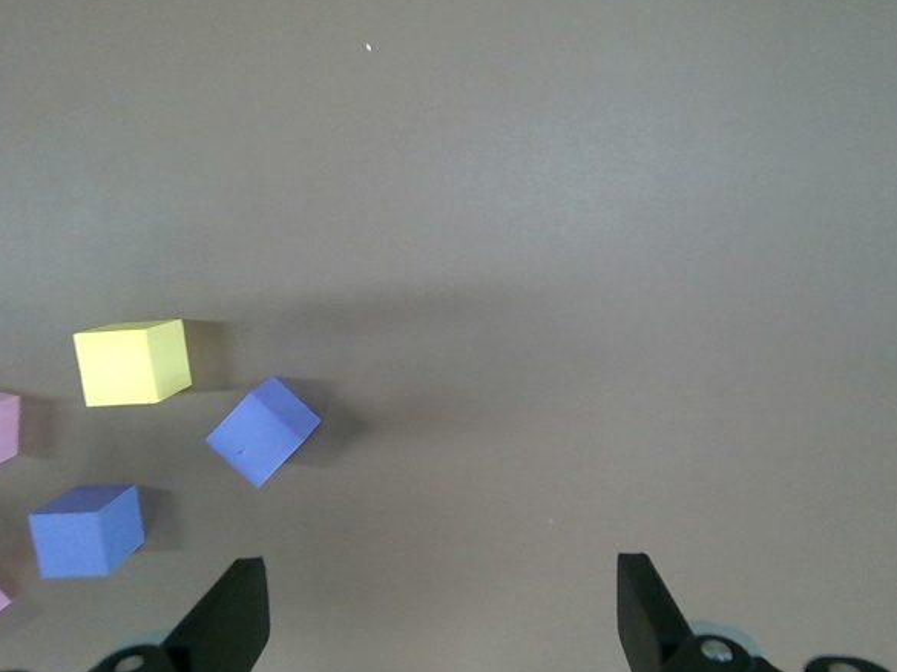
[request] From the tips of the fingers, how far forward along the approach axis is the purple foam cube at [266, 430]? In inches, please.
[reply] 12.9in in the pointing direction.
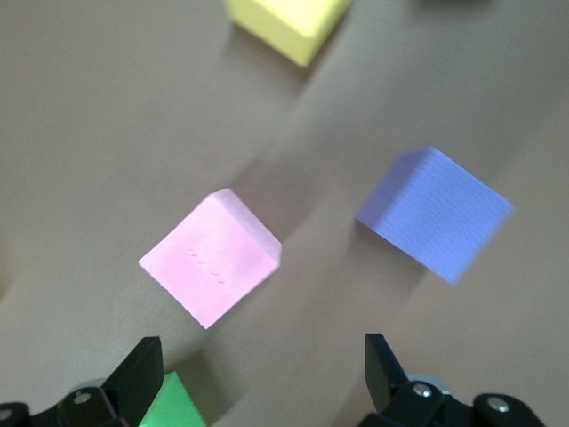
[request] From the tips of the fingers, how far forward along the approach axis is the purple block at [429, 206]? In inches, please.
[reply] 1.9in in the pointing direction.
